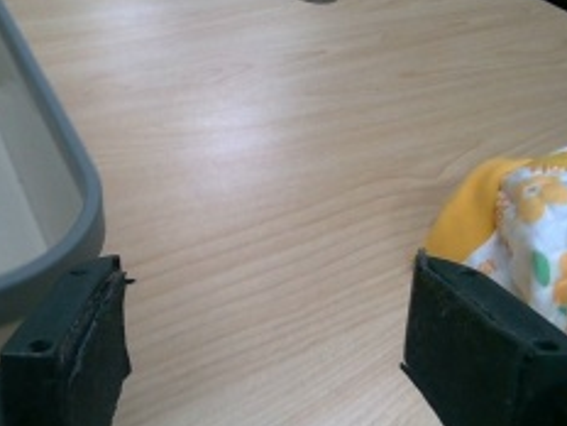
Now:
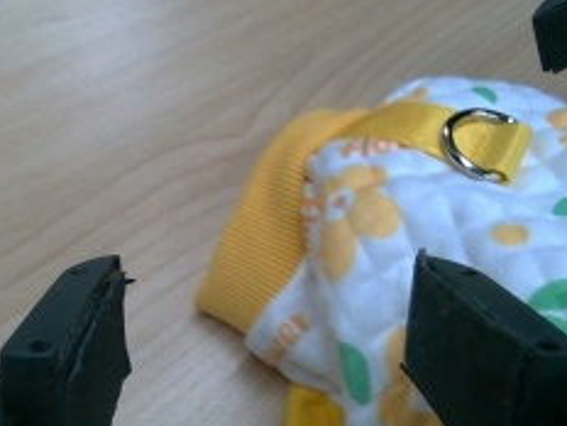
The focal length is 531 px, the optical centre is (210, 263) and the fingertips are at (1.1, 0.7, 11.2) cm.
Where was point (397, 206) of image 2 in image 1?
out of view
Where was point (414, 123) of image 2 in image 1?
out of view
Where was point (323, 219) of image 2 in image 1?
[518, 200]
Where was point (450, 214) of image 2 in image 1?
out of view
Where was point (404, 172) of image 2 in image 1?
out of view
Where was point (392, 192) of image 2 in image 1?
[565, 186]
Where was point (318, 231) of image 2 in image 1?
[512, 210]
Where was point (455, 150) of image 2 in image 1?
out of view
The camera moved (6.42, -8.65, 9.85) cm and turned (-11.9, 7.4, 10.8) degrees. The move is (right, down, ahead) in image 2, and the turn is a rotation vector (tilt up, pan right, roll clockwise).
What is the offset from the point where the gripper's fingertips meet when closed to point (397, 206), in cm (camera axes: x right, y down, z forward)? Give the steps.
Same point in image 1: out of view, so can't triangulate
Depth ≈ 12.2 cm
Right of the camera = (x − centre x) × depth / focal length = (397 − 210) × 12.2 / 531 = 4.3 cm
Down from the camera = (y − centre y) × depth / focal length = (206 − 263) × 12.2 / 531 = -1.3 cm
Offset = (right, down, depth) − fingertips = (4.3, -1.3, 12.2) − (1.1, 0.7, 11.2) = (3.2, -2.0, 1.0) cm
Between the fingers? no
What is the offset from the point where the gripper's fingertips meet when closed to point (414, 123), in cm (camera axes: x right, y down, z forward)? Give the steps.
Same point in image 1: out of view, so can't triangulate
Depth ≈ 13.8 cm
Right of the camera = (x − centre x) × depth / focal length = (414 − 210) × 13.8 / 531 = 5.3 cm
Down from the camera = (y − centre y) × depth / focal length = (123 − 263) × 13.8 / 531 = -3.6 cm
Offset = (right, down, depth) − fingertips = (5.3, -3.6, 13.8) − (1.1, 0.7, 11.2) = (4.2, -4.3, 2.6) cm
Between the fingers? no
